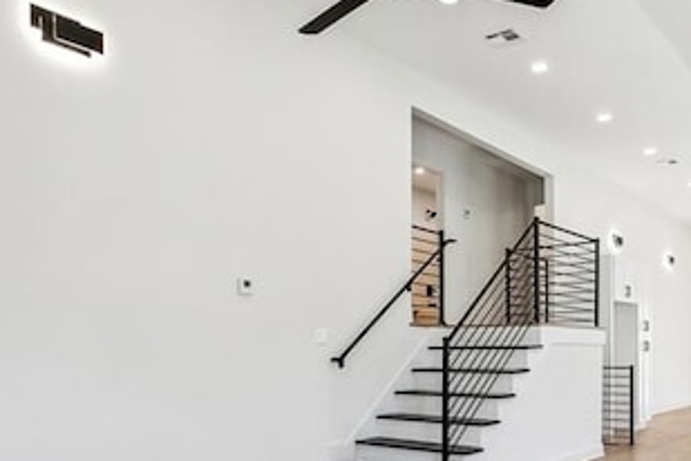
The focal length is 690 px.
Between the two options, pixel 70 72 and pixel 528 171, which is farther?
pixel 528 171

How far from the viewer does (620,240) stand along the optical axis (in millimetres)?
10788

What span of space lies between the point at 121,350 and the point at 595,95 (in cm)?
516

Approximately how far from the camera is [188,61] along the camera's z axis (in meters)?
4.85

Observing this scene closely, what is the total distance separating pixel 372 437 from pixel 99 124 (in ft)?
10.6

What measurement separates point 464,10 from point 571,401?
3.71 meters

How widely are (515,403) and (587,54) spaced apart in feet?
9.94

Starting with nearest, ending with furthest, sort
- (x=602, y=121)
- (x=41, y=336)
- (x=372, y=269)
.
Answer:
(x=41, y=336), (x=372, y=269), (x=602, y=121)

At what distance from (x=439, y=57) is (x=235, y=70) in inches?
82.7

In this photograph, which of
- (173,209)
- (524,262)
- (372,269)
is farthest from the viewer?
(524,262)

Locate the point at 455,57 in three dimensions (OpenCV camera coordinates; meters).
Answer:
(0.99, -1.51, 6.36)

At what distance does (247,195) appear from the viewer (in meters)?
5.08

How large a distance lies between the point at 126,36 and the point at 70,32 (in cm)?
38

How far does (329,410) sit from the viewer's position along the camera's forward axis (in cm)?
550

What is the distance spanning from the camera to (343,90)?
19.6 feet

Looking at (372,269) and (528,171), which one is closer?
(372,269)

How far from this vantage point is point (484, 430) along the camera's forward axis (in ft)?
17.1

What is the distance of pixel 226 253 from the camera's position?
4.89 meters

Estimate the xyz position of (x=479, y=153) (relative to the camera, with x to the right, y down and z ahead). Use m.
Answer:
(1.79, -0.99, 9.26)

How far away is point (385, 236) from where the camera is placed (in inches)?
247

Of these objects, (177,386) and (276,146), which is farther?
(276,146)

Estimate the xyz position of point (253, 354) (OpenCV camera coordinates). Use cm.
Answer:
(-66, 91, 498)

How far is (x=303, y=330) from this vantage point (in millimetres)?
5381
